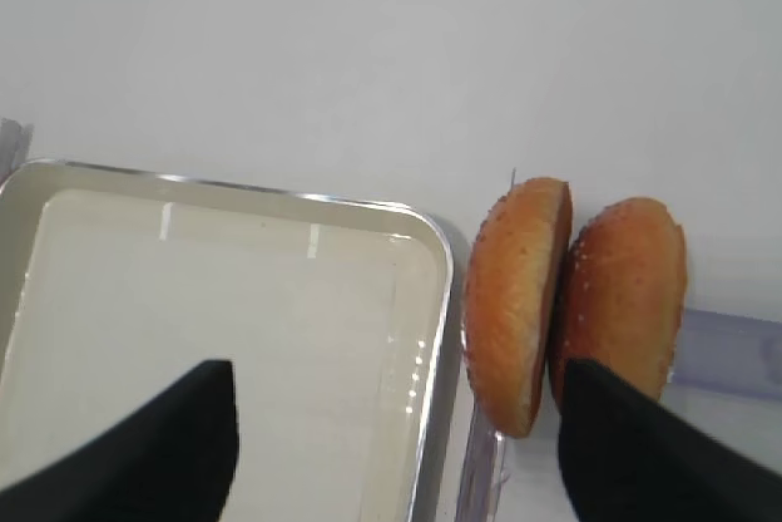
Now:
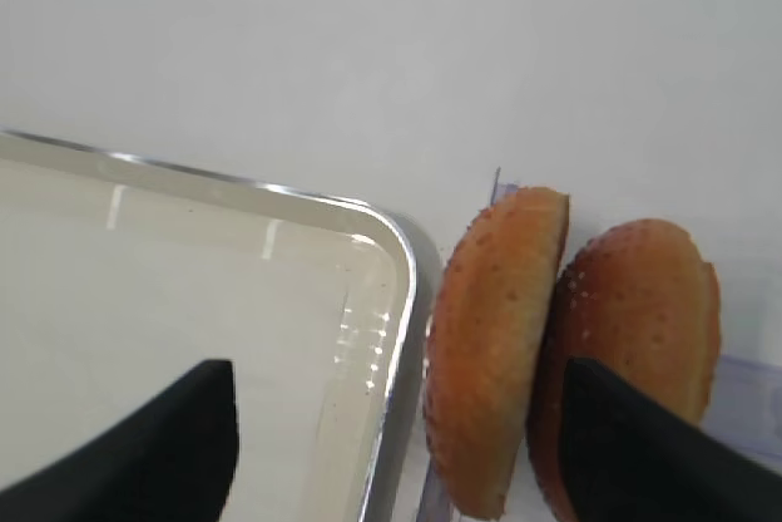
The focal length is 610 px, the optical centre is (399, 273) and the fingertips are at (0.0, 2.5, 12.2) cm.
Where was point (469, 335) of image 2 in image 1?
[493, 283]
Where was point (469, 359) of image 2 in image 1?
[494, 299]
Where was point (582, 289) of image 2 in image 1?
[582, 253]
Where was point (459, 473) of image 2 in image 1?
[493, 392]
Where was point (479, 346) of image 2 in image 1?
[501, 290]
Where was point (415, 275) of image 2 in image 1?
[451, 262]
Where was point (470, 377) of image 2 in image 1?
[496, 311]
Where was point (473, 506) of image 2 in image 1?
[506, 419]
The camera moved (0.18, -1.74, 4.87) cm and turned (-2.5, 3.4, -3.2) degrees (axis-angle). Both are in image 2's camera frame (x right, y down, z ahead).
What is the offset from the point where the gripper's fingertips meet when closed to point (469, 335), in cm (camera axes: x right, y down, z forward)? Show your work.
In image 1: (493, 283)
Lens distortion: small
With the camera's turn undone = (493, 283) rotated by (2.5, -3.4, 3.2) degrees = (456, 261)
Shift in y = 261 - 335 = -74 px
Pixels from centre = 261 - 273 = -12 px
Depth = (focal length * move down - pixels from centre * move ahead) / shift = (610 * (-1.74) - (-12) * 4.87) / (-74) = (-1061.4 - (-58.44)) / (-74) = -1002.96 / (-74) = 13.6 cm
Right of the camera = (x - centre x) * depth / focal length = (469 - 399) * 13.6 / 610 = 1.6 cm
Down from the camera = (y - centre y) * depth / focal length = (335 - 273) * 13.6 / 610 = 1.4 cm
Offset = (right, down, depth) - fingertips = (1.6, 1.4, 13.6) - (0.0, 2.5, 12.2) = (1.6, -1.1, 1.4) cm
If I closed now, would that point be between the fingertips? no
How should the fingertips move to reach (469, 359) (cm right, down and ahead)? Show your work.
In image 1: (494, 299)
Lens distortion: small
With the camera's turn undone = (494, 299) rotated by (2.5, -3.4, 3.2) degrees = (456, 276)
Shift in y = 276 - 359 = -83 px
Pixels from centre = 276 - 273 = 3 px
Depth = (focal length * move down - pixels from centre * move ahead) / shift = (610 * (-1.74) - 3 * 4.87) / (-83) = (-1061.4 - 14.61) / (-83) = -1076.01 / (-83) = 13.0 cm
Right of the camera = (x - centre x) * depth / focal length = (469 - 399) * 13.0 / 610 = 1.5 cm
Down from the camera = (y - centre y) * depth / focal length = (359 - 273) * 13.0 / 610 = 1.8 cm
Offset = (right, down, depth) - fingertips = (1.5, 1.8, 13.0) - (0.0, 2.5, 12.2) = (1.5, -0.7, 0.8) cm
If I closed now, would that point be between the fingertips? maybe
